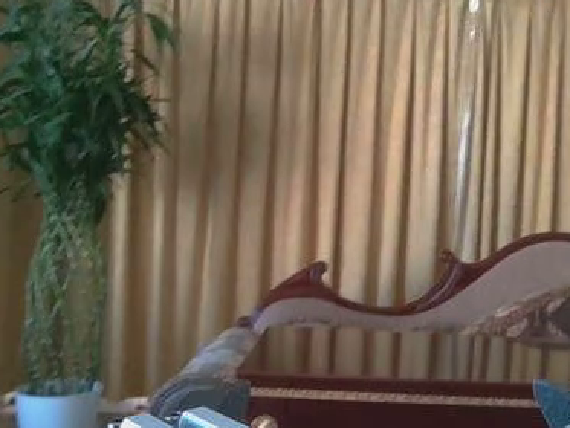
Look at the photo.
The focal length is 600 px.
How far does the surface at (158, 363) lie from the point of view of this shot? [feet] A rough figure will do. 10 feet
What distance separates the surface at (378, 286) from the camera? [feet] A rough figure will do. 10 feet
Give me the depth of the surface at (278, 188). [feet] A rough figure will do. 10 feet
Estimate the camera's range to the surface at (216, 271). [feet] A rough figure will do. 10 feet
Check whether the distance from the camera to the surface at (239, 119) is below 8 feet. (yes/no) no
